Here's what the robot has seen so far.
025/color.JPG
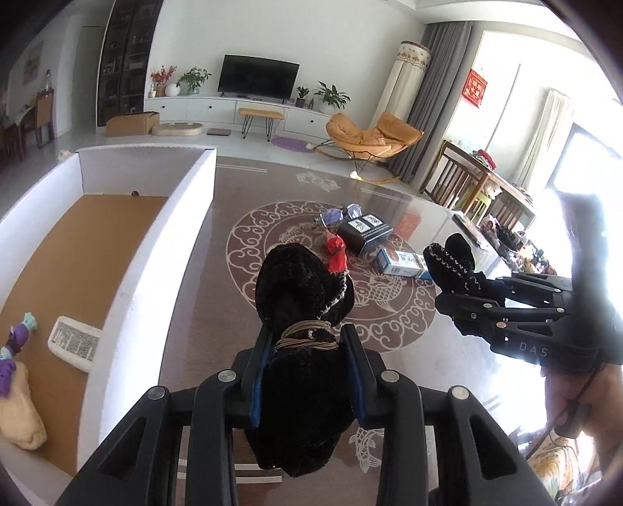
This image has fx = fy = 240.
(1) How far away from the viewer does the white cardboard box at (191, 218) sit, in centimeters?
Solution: Roughly 27.2 cm from the viewpoint.
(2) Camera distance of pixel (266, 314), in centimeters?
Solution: It's 12.8 cm away.
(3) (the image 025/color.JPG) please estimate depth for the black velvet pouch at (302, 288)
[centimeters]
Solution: Its depth is about 13.0 cm.
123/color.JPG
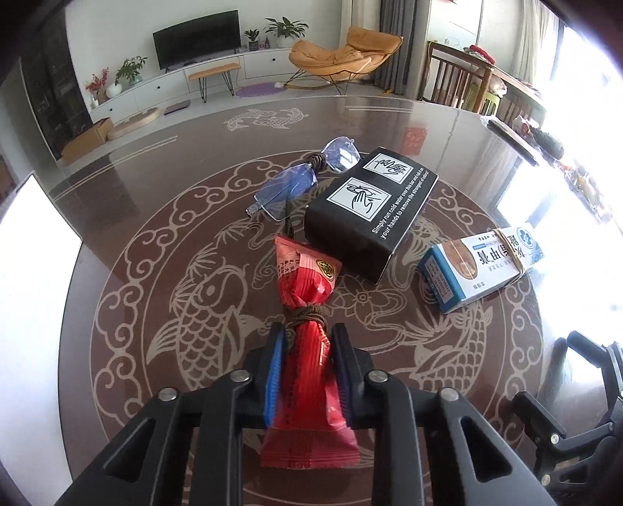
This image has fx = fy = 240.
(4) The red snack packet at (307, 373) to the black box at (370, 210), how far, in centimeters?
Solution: roughly 9.4 cm
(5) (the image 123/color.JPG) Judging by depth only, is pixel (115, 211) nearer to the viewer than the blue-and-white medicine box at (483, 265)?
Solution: no
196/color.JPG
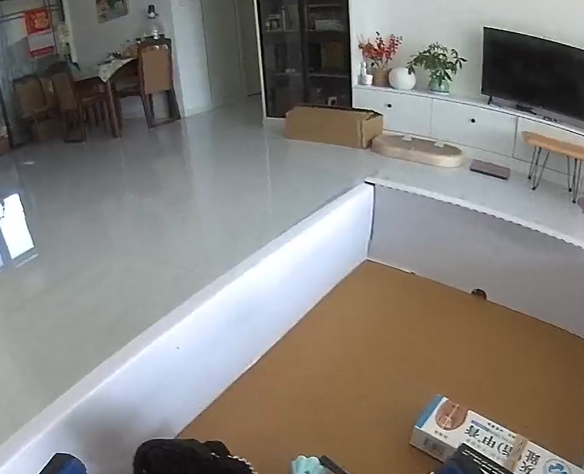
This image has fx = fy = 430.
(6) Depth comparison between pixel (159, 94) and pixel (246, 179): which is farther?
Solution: That's pixel (159, 94).
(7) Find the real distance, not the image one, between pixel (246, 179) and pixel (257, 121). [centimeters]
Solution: It's about 152.1 cm.
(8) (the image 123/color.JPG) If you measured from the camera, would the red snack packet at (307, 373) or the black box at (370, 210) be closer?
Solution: The red snack packet.
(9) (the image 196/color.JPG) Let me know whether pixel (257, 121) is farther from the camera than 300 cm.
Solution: yes
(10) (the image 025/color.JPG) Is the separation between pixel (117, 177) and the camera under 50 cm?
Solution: yes
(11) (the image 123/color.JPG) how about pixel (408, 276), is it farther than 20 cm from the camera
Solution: no
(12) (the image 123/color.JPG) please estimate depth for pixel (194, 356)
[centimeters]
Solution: The depth is 12.0 cm.
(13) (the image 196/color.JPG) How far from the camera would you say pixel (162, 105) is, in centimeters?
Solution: Depth: 417.1 cm.
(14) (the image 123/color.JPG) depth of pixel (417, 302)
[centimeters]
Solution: 13.8 cm, roughly.
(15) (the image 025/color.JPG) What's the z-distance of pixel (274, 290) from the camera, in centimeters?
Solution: Roughly 13.2 cm from the viewpoint.
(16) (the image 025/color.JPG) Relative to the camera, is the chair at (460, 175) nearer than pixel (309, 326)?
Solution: no
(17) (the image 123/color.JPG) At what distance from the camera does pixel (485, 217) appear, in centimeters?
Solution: About 18.2 cm.
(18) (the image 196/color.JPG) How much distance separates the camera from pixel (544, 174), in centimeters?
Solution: Approximately 240.8 cm.
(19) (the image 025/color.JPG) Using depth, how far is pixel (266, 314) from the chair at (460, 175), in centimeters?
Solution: Somewhere around 250.9 cm.
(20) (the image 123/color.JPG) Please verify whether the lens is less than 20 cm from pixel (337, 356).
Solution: yes
